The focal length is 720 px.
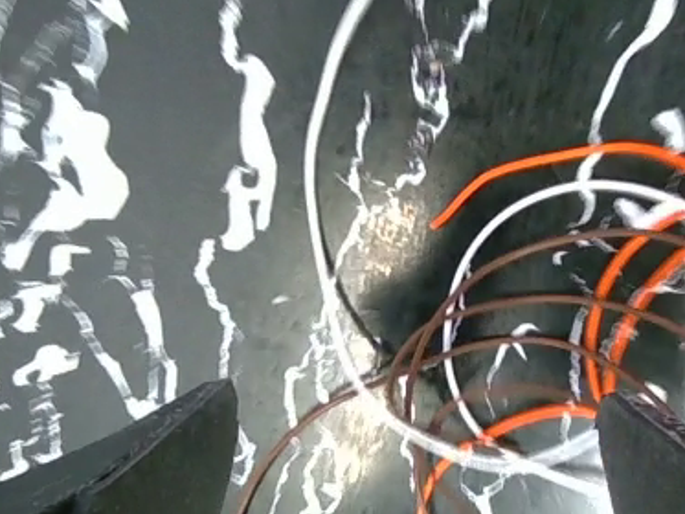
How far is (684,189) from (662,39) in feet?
0.120

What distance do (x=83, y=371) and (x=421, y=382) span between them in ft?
0.352

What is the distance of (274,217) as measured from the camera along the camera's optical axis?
204 millimetres

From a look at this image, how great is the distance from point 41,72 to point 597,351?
0.176 meters

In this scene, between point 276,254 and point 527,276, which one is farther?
point 276,254

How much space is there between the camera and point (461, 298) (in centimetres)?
19.0

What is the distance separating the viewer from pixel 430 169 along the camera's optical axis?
18.9cm

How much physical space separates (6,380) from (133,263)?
0.063 m

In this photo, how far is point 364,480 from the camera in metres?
0.206

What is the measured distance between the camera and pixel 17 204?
0.230 meters

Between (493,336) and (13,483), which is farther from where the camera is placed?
(493,336)

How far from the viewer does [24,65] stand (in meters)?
0.223

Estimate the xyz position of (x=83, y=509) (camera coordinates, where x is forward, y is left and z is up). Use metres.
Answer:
(0.083, 0.029, -0.029)

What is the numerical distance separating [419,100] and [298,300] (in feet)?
0.211

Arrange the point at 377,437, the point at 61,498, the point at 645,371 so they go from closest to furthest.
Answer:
1. the point at 61,498
2. the point at 645,371
3. the point at 377,437

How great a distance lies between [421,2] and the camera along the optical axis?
0.185 metres

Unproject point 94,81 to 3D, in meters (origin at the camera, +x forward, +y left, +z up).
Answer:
(0.216, 0.069, 0.049)

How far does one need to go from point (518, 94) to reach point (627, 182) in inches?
1.38

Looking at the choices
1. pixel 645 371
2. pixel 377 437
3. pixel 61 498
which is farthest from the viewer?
pixel 377 437

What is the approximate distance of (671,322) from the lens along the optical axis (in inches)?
6.66

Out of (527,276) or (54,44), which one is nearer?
(527,276)

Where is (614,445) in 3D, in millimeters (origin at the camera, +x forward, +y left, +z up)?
(131, -52, -36)

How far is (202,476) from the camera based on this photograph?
12.7 cm
